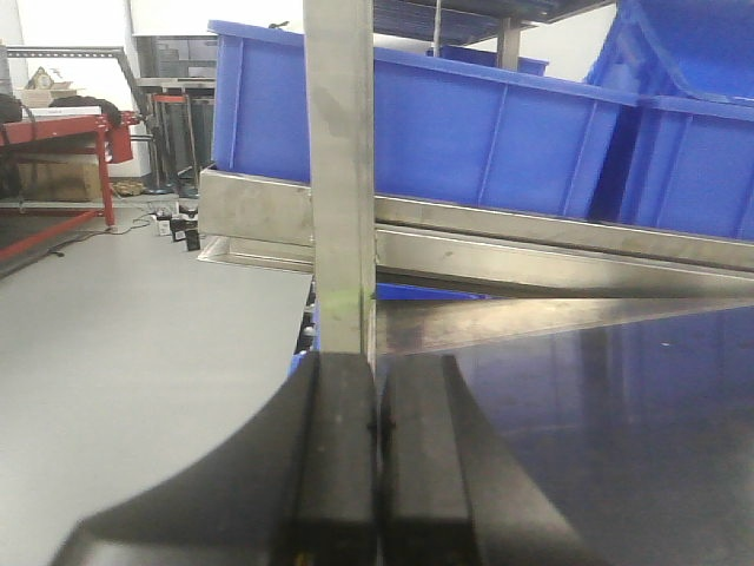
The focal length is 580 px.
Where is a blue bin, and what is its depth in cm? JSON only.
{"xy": [689, 183], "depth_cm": 67.3}
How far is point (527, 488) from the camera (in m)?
0.08
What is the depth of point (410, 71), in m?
0.63
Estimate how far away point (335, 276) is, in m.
0.60
